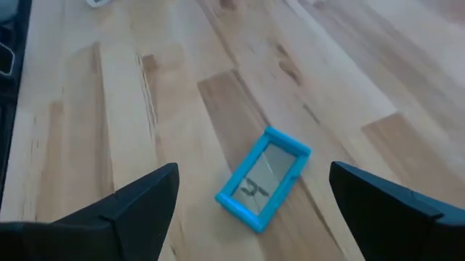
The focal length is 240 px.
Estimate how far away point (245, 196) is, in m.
0.16
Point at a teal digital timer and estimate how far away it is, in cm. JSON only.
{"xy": [257, 188], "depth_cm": 16.3}
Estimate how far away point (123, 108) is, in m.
0.22
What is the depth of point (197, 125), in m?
0.20
